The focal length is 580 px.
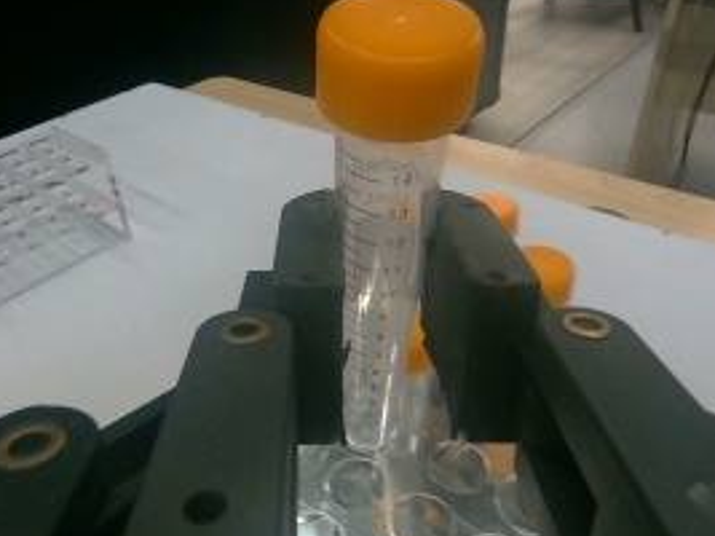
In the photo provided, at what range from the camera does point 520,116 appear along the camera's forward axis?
91.03 inches

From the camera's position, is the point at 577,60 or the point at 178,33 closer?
the point at 178,33

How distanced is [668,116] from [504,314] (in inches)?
65.10

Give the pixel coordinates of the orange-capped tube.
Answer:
[389,258]

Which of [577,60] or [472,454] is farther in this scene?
[577,60]

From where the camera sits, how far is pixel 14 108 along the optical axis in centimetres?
89.8

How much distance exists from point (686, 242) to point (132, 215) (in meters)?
0.415

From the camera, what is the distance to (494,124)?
7.400 feet

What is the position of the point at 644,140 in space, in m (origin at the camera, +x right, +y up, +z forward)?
(0.761, 0.339, 1.553)

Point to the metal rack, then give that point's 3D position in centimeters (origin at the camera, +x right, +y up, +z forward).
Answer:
(403, 518), at (1.4, -7.5, 17.8)

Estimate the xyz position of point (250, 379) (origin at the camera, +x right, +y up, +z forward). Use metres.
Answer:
(-0.012, -0.012, 0.063)

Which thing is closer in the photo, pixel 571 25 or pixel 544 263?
pixel 544 263

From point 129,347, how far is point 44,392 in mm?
51

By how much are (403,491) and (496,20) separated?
6.979 ft

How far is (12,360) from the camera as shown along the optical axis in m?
0.338

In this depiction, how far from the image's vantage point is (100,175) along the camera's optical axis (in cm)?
40.1

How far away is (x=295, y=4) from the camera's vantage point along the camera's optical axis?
53.75 inches

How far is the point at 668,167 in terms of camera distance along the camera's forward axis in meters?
1.555

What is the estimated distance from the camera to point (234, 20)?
1236mm
